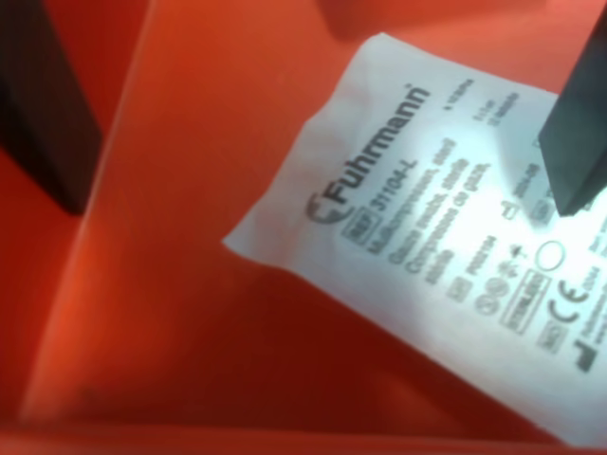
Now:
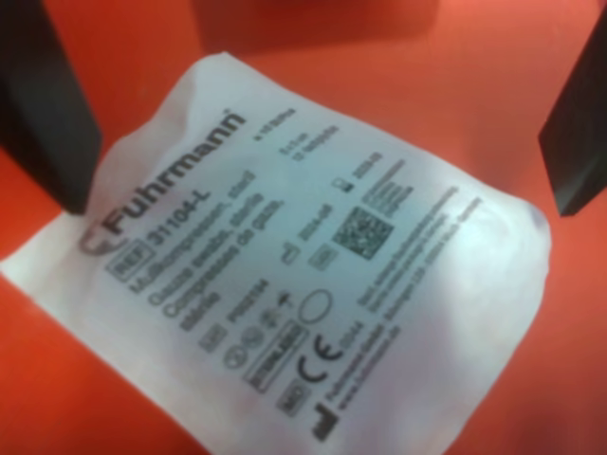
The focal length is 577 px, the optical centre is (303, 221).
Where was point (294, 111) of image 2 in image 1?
[472, 81]
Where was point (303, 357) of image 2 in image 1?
[551, 301]
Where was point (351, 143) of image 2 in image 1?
[535, 107]
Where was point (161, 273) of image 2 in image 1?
[392, 235]
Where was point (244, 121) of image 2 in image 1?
[428, 94]
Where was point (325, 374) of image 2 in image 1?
[577, 315]
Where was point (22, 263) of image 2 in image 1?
[245, 236]
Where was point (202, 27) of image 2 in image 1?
[326, 13]
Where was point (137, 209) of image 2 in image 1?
[354, 180]
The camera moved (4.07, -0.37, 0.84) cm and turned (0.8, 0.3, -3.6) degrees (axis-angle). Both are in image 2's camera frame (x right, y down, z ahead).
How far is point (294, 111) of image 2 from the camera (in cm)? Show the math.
Match in image 1: (472, 81)
Lens distortion: small
Corrected for the turn = (472, 81) rotated by (-0.8, -0.3, 3.6) degrees = (476, 100)
Parallax in x = 476 − 294 = 182 px
Pixels from centre = 476 − 303 = 173 px
Depth = (focal length × move right − pixels from centre × move ahead) / parallax = (577 × 4.07 − 173 × 0.84) / 182 = (2348.39 − 145.32) / 182 = 2203.07 / 182 = 12.1 cm
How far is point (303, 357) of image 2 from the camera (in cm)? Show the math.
Match in image 1: (551, 301)
Lens distortion: small
Corrected for the turn = (551, 301) rotated by (-0.8, -0.3, 3.6) degrees = (542, 324)
Parallax in x = 542 − 303 = 239 px
Pixels from centre = 542 − 303 = 239 px
Depth = (focal length × move right − pixels from centre × move ahead) / parallax = (577 × 4.07 − 239 × 0.84) / 239 = (2348.39 − 200.76) / 239 = 2147.63 / 239 = 9.0 cm
